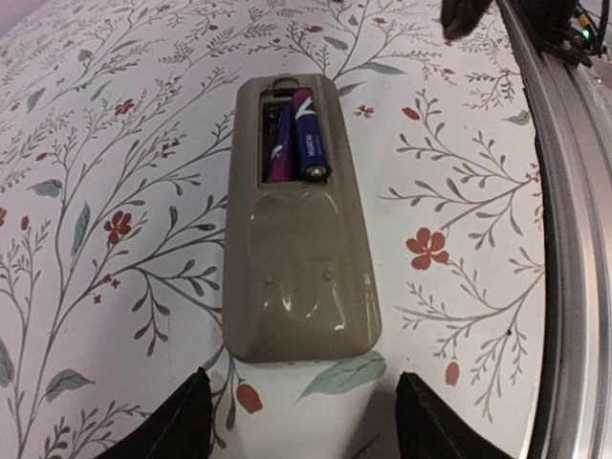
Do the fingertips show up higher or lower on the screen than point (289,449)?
higher
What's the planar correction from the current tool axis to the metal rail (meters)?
right: 0.134 m; up: 0.028 m
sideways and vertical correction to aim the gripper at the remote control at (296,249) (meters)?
left: 0.002 m; up: 0.039 m
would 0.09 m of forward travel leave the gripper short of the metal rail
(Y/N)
N
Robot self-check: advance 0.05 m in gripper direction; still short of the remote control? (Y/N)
N
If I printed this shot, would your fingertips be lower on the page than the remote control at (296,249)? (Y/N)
Y
